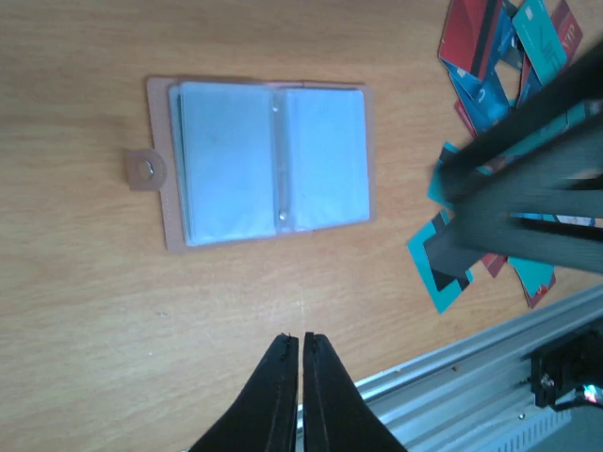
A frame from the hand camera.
How far does the camera sit from the spot at x=87, y=182? A rough figure will do. Reply in plain English.
Answer:
20 centimetres from the camera.
Which is farther away in this picture, the spot at x=561, y=121 or the spot at x=122, y=49? Reply in plain English.
Answer:
That would be the spot at x=122, y=49.
At what distance from the camera does the spot at x=480, y=34 appear? A rough figure will do. Reply in plain English.
Answer:
I'd say 33 centimetres.
Find the depth of the spot at x=362, y=221. A rough figure will do. Reply in plain English.
Answer:
Approximately 29 centimetres.
How far is the spot at x=18, y=205 from where the picture was taken? A rough figure will do. Reply in plain English.
Answer:
19 centimetres from the camera.
